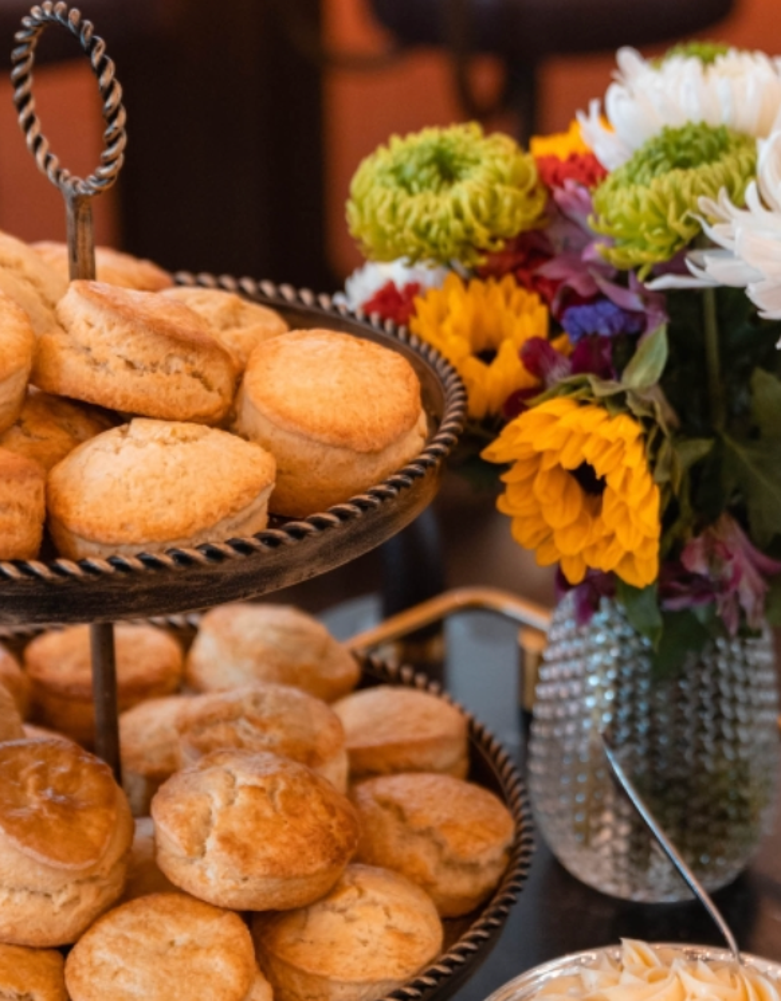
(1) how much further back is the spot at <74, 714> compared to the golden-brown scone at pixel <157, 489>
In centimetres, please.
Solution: 18.0 cm
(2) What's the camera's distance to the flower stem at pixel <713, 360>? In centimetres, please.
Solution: 79.6 cm
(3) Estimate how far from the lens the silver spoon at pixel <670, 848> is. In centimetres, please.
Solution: 76.4 cm
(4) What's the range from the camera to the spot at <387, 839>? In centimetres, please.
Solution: 78.1 cm
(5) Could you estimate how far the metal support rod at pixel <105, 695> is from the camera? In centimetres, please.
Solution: 78.4 cm
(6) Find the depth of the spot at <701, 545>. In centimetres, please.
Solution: 79.9 cm
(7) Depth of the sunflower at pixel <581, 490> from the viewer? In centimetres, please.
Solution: 76.7 cm
